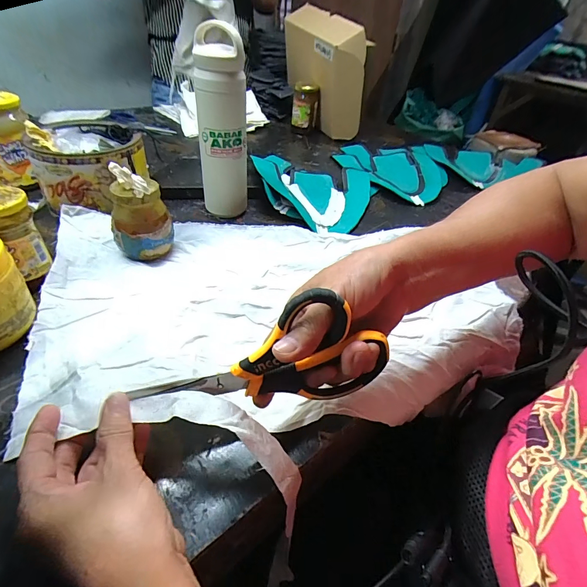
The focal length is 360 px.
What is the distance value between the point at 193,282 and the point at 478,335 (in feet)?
1.058

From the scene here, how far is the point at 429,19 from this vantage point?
1.689m

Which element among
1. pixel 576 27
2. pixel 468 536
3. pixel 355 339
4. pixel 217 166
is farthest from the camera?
pixel 576 27

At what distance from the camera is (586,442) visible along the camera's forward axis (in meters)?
0.209

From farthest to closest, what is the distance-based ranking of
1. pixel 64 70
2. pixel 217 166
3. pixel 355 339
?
pixel 64 70 > pixel 217 166 > pixel 355 339

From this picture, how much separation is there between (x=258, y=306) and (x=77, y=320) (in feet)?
0.615

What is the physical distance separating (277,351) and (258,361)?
0.031m

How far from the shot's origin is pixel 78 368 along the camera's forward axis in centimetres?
30.3

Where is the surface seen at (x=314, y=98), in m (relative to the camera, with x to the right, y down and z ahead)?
(0.047, -0.443, 0.809)

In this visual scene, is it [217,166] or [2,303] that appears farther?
[217,166]

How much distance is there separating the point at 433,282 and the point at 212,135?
14.35 inches

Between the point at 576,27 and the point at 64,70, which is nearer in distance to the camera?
the point at 64,70

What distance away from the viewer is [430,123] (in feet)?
5.618

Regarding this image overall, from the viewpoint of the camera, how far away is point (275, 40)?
103.4cm

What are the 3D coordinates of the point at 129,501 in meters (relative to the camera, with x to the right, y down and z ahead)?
(-0.088, 0.111, 0.191)

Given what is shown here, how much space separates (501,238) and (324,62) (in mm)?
640

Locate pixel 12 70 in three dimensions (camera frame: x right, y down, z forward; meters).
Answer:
(-0.914, -0.725, 1.159)

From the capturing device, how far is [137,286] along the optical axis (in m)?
0.412

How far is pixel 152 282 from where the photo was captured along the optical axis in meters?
0.421

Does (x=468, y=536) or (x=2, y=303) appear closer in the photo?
(x=468, y=536)

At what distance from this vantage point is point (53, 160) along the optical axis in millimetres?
460

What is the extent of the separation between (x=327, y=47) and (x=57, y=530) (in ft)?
2.919

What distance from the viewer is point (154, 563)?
17.3cm
